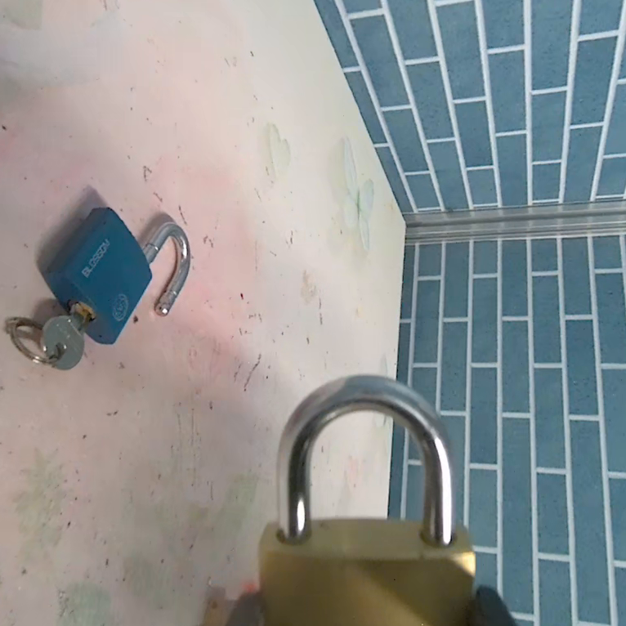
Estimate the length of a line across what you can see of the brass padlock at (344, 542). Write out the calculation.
Real size ≈ 3.5 cm
Edge pixels: (261, 542), (471, 542)
Apparent size = 471 − 261 = 210 px
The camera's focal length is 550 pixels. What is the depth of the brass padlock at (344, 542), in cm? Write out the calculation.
Distance from the camera = focal length × real size ÷ apparent size = 550 × 3.5 ÷ 210 = 9.2 cm
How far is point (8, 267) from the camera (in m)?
0.186
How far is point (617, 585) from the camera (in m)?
0.627
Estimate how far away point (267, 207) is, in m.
0.373
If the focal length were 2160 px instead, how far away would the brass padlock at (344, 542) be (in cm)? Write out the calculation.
Distance from the camera = focal length × real size ÷ apparent size = 2160 × 3.5 ÷ 210 = 36.0 cm
